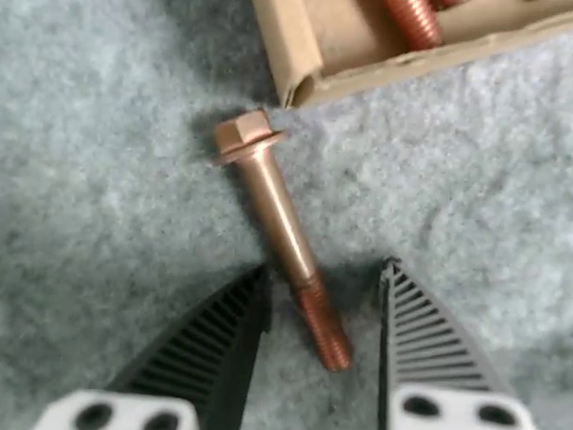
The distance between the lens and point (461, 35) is 12 cm.
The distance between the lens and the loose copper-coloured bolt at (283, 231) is 12 cm.
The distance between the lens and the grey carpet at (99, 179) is 12 cm.
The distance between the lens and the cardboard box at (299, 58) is 8 cm.
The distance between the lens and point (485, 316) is 13 cm.
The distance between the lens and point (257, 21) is 12 cm.
